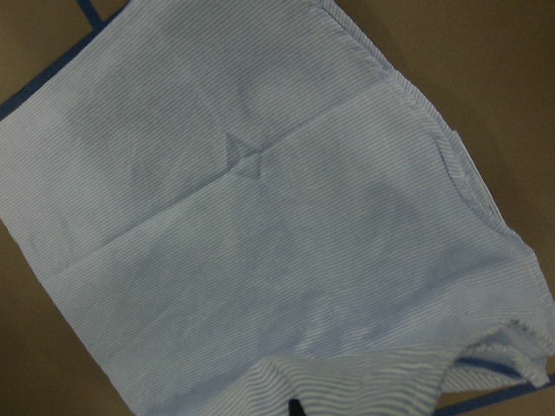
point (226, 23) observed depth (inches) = 10.7
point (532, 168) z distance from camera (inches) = 10.2
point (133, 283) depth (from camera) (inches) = 13.3
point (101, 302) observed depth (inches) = 13.9
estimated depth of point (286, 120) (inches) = 10.9
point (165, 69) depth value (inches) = 11.3
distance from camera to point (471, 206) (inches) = 10.5
